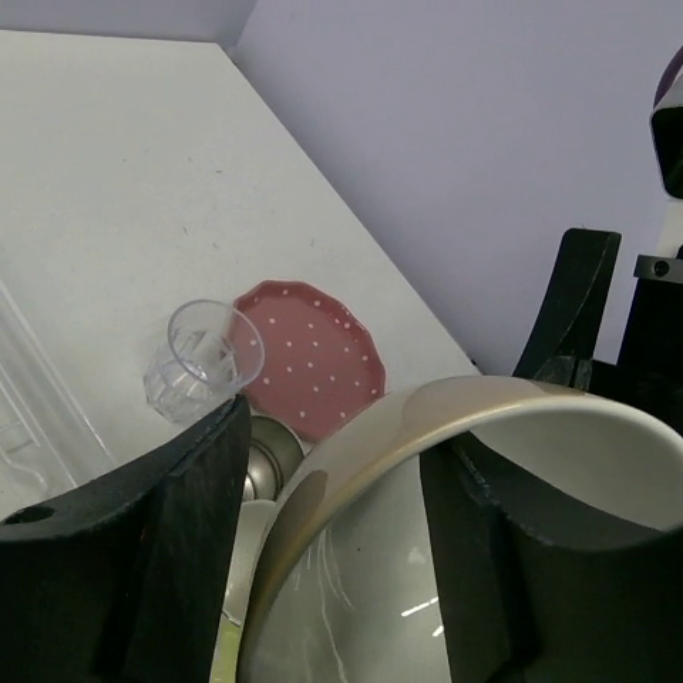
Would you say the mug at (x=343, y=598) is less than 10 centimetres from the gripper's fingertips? Yes
